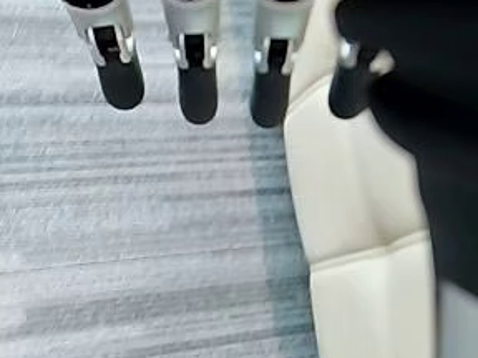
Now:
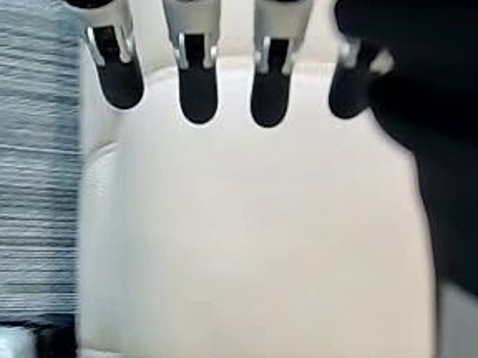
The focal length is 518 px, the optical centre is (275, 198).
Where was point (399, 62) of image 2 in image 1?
on the gripper
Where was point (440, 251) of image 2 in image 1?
on the gripper
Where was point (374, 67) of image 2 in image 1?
on the gripper
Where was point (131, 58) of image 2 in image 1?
on the gripper
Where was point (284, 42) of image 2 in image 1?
on the gripper
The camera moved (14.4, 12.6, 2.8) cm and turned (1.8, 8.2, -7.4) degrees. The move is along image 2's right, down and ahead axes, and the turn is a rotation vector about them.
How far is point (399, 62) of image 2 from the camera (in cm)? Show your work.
Same point in image 1: it moves with the camera, so can't triangulate
Depth by eye ≈ 6.2 cm
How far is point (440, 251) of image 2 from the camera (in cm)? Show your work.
Same point in image 1: it moves with the camera, so can't triangulate
Depth by eye ≈ 6.6 cm
